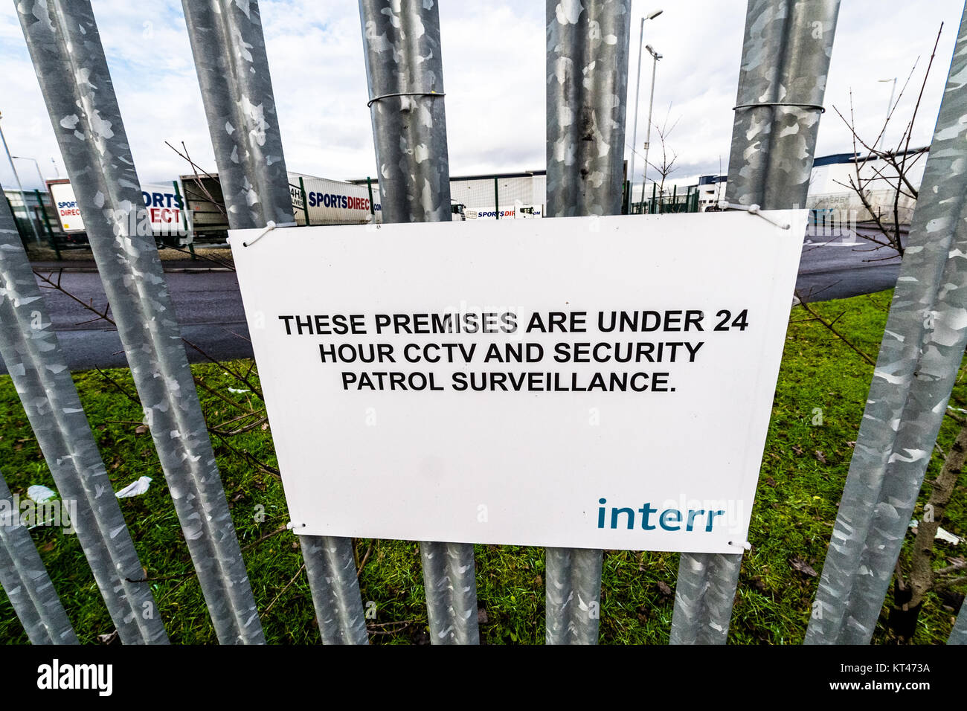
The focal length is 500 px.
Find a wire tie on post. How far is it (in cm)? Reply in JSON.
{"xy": [780, 105], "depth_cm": 43.2}
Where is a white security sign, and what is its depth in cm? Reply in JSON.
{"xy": [524, 373], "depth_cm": 48.6}
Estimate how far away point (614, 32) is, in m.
0.434
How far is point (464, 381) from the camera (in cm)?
49.2
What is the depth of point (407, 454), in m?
0.515
